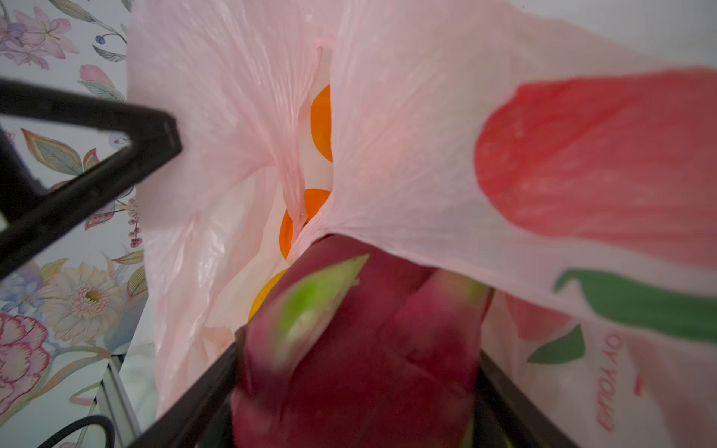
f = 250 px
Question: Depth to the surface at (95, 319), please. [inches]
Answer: 18.8 inches

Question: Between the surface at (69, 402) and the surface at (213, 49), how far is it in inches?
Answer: 27.9 inches

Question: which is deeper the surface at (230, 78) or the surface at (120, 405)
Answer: the surface at (120, 405)

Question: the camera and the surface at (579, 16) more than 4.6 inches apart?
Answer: yes

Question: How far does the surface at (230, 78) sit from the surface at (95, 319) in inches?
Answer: 24.5 inches

